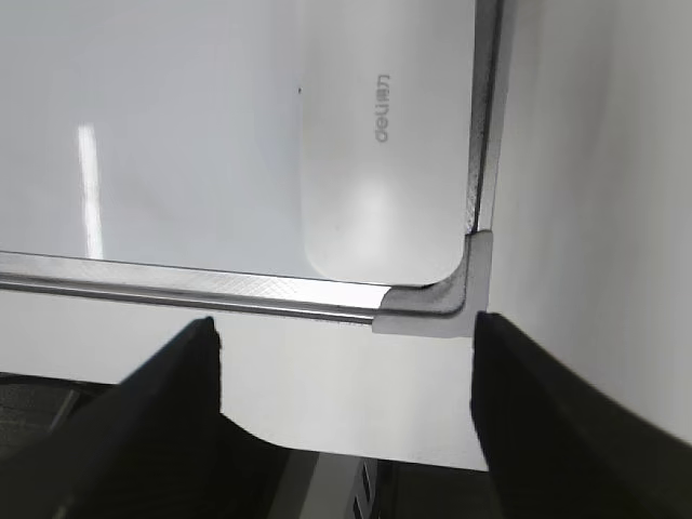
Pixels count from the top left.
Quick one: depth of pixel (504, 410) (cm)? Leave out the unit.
9.9

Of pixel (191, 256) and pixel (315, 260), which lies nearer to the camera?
pixel (315, 260)

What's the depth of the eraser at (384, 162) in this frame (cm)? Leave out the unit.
19.1

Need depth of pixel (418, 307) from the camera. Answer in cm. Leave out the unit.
22.9

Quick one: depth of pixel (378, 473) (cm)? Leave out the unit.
26.8

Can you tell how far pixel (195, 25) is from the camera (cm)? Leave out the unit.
22.0

